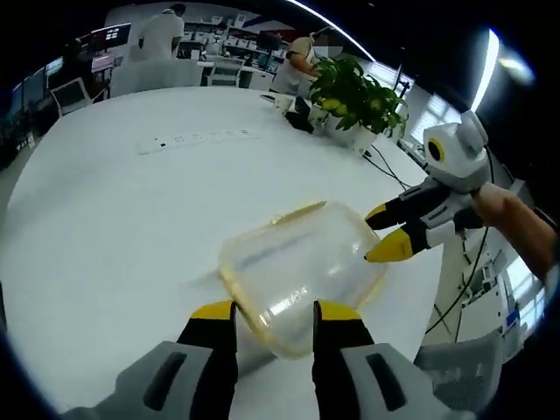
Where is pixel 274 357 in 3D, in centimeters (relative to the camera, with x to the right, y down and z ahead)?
(-0.3, 14.1, 14.6)

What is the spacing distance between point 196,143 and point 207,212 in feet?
0.623

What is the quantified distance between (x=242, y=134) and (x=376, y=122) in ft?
1.493

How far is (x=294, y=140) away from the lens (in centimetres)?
49.4

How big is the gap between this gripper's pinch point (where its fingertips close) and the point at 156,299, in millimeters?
125

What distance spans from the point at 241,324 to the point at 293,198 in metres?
0.219

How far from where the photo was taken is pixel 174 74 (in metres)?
1.512

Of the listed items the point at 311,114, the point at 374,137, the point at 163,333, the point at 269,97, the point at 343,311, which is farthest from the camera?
the point at 269,97

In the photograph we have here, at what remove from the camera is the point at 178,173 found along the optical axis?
0.876 ft

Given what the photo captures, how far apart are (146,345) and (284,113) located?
2.395 ft

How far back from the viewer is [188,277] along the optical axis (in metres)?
0.173

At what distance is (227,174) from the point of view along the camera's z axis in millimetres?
302

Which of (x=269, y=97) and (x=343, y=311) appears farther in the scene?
(x=269, y=97)

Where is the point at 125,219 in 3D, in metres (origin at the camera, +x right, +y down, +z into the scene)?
(-0.198, 0.004, 0.183)

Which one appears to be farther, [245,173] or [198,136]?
[198,136]

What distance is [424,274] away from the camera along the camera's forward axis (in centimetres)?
30.8

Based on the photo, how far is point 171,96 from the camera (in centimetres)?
51.5

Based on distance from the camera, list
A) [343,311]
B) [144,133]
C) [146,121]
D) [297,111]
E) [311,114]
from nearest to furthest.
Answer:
[343,311] < [144,133] < [146,121] < [311,114] < [297,111]

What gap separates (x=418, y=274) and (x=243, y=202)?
15.17 inches

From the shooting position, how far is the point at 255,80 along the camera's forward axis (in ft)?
8.098

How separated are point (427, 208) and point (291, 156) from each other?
31.9cm

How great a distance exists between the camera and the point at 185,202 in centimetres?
23.5

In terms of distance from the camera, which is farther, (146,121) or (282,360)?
(146,121)

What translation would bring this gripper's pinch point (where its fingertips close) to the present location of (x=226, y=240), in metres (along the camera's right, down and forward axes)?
(-0.060, -0.021, 0.096)

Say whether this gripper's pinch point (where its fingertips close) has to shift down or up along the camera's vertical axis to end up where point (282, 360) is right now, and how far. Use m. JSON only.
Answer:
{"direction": "down", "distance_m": 0.094}

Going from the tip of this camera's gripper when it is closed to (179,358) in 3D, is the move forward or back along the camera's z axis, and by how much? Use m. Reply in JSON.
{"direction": "back", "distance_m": 0.078}

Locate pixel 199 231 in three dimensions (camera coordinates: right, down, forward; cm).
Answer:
(-9.6, 1.8, 21.5)
